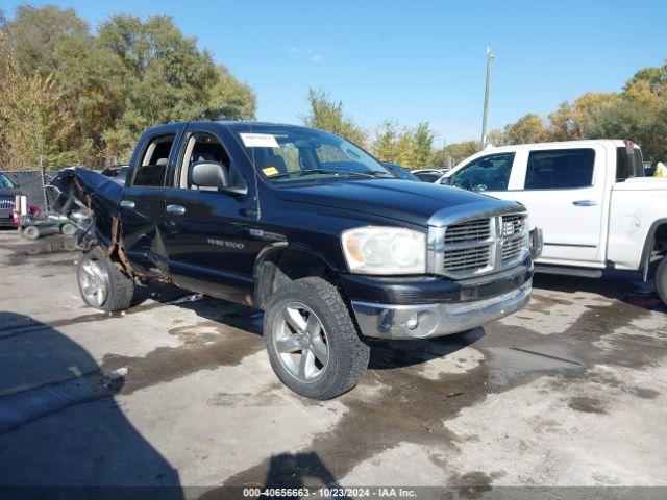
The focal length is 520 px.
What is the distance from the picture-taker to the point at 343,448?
120 inches

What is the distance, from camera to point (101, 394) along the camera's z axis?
3.77 metres

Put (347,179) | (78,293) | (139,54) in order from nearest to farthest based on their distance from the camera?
(347,179) < (78,293) < (139,54)

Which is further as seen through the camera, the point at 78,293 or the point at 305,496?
the point at 78,293

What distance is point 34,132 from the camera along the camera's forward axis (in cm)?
1942

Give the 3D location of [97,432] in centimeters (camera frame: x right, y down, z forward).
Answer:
(-146, 113, 322)

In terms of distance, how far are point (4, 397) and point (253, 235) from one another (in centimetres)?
208

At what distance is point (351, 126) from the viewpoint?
23.1 meters

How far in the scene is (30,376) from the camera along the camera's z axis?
13.3ft

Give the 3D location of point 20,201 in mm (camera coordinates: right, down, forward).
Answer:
(-7523, -1164, 12492)

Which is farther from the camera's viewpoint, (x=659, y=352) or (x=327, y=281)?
(x=659, y=352)

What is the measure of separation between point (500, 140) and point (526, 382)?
75.0 meters

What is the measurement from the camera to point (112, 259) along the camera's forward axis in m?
5.70

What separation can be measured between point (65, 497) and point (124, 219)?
3.21 metres

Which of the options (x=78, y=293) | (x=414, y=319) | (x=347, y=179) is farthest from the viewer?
(x=78, y=293)

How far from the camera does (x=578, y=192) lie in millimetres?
6469

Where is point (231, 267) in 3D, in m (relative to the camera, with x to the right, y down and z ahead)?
(-0.81, 0.14, 4.12)

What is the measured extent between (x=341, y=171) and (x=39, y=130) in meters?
19.0

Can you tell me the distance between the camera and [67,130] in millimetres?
26047

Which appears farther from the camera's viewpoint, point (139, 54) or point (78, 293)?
point (139, 54)

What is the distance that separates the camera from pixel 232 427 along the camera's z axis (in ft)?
10.8

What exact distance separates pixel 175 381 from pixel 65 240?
9.24 metres

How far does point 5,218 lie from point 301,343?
1311 cm
